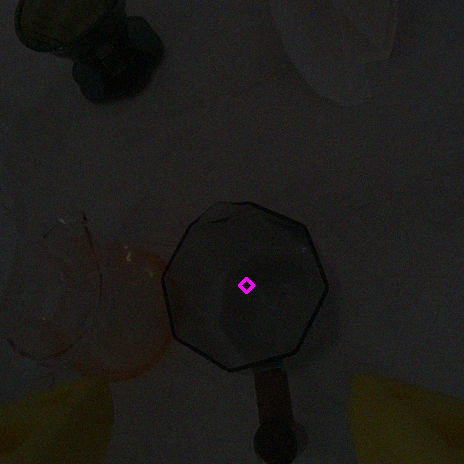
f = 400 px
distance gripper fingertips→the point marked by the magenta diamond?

0.109 m.

